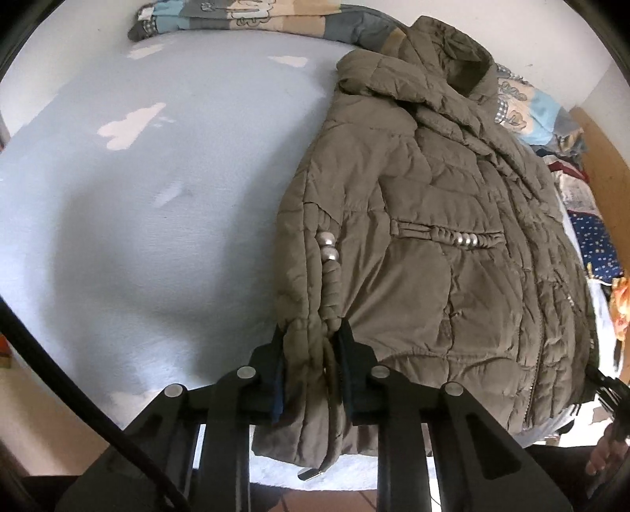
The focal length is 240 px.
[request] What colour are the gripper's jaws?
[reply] Black
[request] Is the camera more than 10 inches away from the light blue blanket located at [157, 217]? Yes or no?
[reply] No
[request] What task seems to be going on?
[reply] Handling or folding a garment
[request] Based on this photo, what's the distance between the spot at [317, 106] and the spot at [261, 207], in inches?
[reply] approx 7.1 inches
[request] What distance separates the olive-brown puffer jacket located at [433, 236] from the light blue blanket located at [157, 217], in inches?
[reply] Approximately 8.2 inches.
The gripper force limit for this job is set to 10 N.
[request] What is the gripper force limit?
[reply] 10 N
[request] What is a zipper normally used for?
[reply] It is used to fasten or open two edges of fabric.
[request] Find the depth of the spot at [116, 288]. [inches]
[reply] Looks like 5.1 inches.
